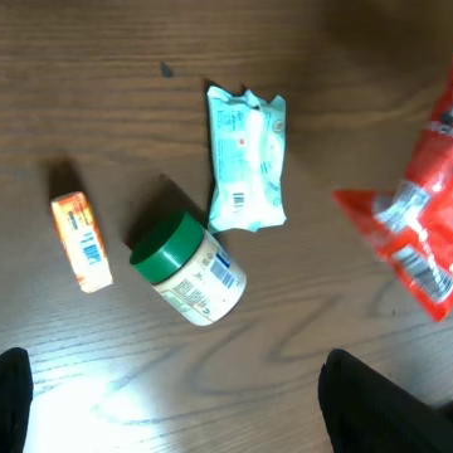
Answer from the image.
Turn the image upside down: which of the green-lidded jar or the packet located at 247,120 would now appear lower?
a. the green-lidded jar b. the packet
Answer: b
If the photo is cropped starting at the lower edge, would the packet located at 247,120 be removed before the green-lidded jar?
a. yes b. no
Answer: b
